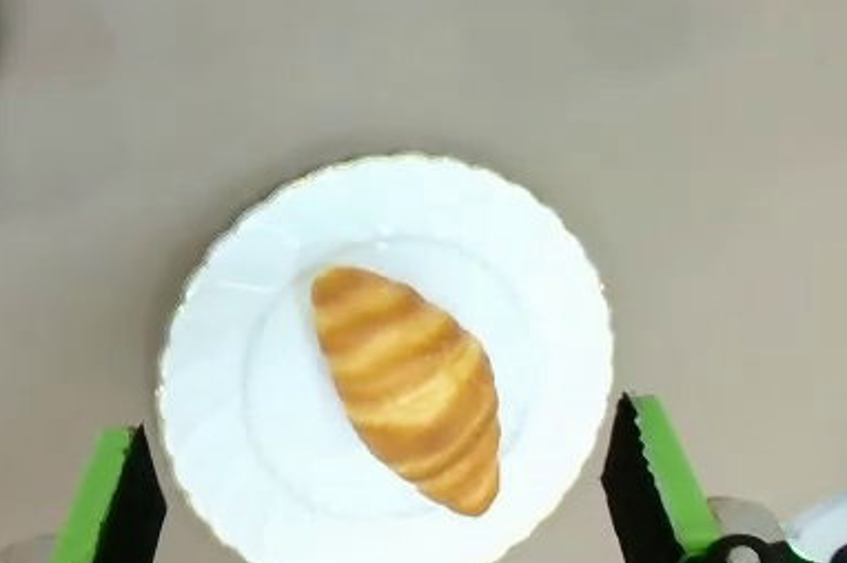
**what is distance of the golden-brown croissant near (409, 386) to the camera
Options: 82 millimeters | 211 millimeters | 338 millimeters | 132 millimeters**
338 millimeters

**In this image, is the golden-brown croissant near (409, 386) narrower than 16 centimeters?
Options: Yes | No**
Yes

